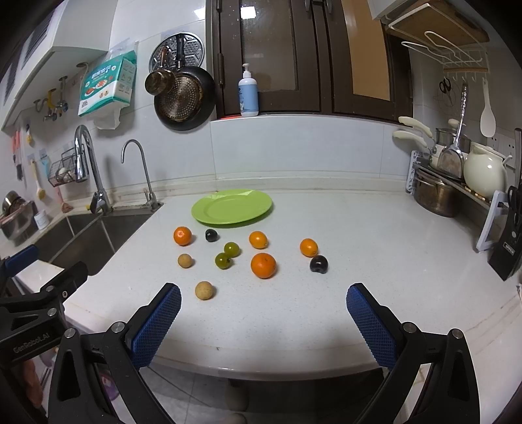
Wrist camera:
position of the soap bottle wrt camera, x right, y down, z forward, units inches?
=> (-1.8, -14.5, 21.8)
